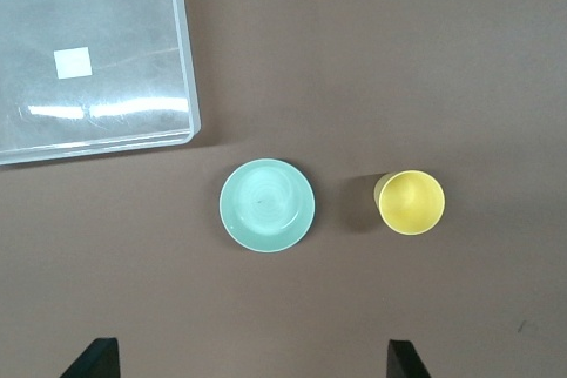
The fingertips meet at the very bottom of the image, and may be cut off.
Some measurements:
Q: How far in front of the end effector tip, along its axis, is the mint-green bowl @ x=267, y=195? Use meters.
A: Counting only the direction the gripper points, the mint-green bowl @ x=267, y=195 is ahead of the jaw tips by 0.449 m.
